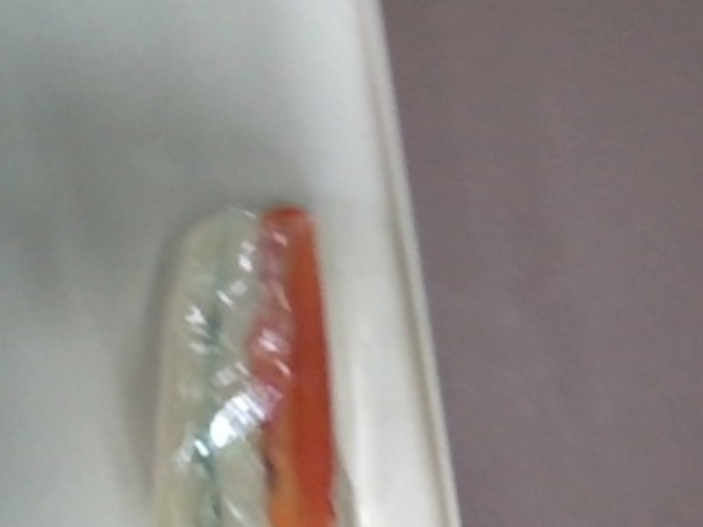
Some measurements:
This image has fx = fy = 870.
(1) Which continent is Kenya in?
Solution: Kenya is in Africa.
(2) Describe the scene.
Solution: A long item in crinkled clear plastic, pale on one side and red-orange on the other, lies on a white tray-like surface. The surface has a raised edge, and beyond it is a plain mauve-brown area.
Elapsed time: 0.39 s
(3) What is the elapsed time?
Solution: The elapsed time is 0.39 s.
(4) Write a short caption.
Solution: A shiny plastic-wrapped item with a red-orange side rests on a white surface near its edge.
(5) How far from the camera would you say the point @ (244, 462) is?
Solution: 283 mm
(6) depth of the spot at (246, 399)
Solution: 280 mm
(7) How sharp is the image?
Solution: Blurry and soft
